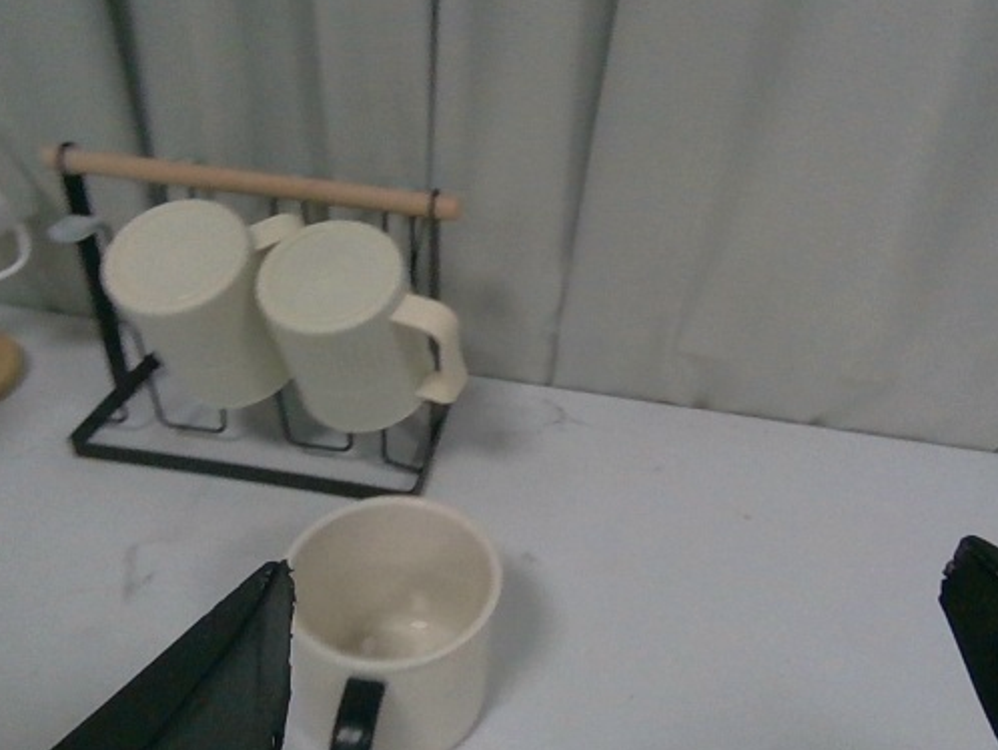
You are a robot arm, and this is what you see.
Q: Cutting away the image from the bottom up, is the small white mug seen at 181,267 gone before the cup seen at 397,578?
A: No
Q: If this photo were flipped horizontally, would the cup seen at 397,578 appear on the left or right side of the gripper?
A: Right
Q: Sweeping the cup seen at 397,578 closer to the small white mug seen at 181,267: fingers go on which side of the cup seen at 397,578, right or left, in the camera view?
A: Right
